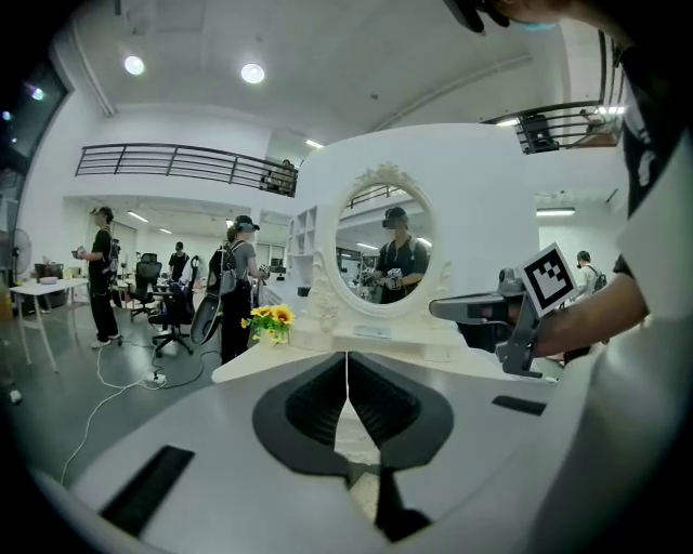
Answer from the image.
the surface at (286, 327) to the surface at (419, 321) straight line: 563 mm
the surface at (250, 177) camera range: 3286 mm
the surface at (265, 359)-the surface at (286, 327) closer to camera: the surface at (265, 359)
range the surface at (265, 359) to the surface at (374, 189): 845 mm
